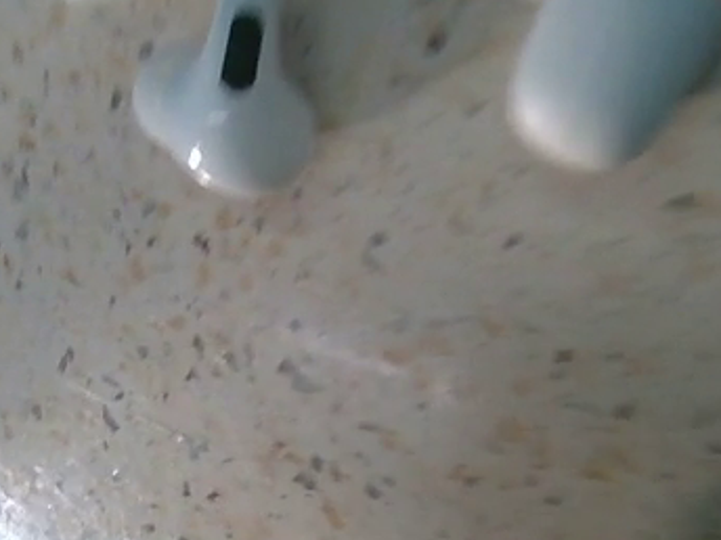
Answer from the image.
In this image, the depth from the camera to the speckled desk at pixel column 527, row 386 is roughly 3.5 inches.
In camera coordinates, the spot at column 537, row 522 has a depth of 3.6 inches.
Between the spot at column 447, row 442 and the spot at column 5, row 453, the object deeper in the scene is the spot at column 5, row 453.
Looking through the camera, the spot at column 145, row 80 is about 3.8 inches away.
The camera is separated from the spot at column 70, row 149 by 4.6 inches.
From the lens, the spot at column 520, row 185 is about 3.4 inches away.
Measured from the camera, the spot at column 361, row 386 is 4.0 inches away.
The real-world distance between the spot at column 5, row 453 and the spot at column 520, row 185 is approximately 4.1 inches.
